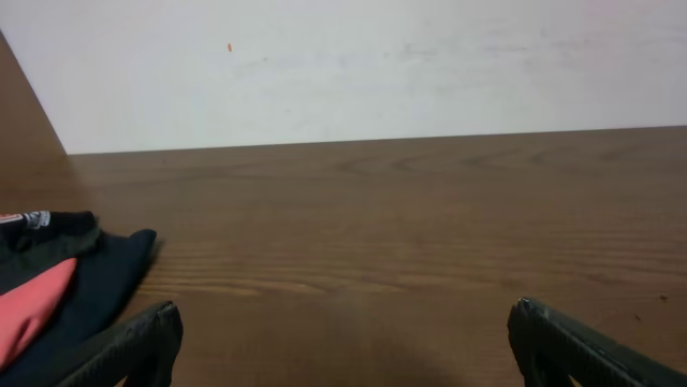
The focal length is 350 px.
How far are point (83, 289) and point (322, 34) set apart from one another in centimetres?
45.1

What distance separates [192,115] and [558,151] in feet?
2.007

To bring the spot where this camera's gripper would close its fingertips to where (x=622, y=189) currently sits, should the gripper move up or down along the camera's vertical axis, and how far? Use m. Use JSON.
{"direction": "up", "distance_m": 0.040}

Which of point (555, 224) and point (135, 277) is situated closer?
point (135, 277)

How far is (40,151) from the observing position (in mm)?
609

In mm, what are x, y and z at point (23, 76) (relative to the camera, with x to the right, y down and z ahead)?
(-544, -198, 581)

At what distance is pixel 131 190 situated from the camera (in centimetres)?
51.8

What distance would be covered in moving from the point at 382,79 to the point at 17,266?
513 millimetres

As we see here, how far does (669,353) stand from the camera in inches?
9.96

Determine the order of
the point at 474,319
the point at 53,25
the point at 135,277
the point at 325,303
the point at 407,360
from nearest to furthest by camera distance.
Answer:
the point at 407,360 → the point at 474,319 → the point at 325,303 → the point at 135,277 → the point at 53,25

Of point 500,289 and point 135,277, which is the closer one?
point 500,289

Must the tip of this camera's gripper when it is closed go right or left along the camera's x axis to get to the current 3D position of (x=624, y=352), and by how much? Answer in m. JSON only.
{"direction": "right", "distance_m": 0.051}

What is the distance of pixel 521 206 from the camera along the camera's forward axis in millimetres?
419

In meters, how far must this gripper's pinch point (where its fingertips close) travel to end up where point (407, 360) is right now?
0.195

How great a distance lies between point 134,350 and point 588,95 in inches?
27.49

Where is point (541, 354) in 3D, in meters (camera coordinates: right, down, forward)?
(0.046, 0.037, 0.081)

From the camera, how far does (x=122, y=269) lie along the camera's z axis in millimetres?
332

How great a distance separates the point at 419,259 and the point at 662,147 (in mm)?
466

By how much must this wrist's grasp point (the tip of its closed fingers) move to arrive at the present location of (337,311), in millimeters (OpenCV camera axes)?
(-7, 69, 210)

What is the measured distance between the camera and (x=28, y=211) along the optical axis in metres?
0.487

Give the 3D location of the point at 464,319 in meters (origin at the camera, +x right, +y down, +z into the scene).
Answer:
(0.098, 0.104, 0.288)

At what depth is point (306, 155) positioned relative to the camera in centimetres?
58.6

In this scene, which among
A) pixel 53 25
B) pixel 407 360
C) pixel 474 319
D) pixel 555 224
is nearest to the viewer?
pixel 407 360

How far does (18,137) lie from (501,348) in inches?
29.94

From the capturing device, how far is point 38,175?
588 mm

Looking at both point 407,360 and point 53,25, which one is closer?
point 407,360

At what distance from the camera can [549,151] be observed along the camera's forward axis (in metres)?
0.544
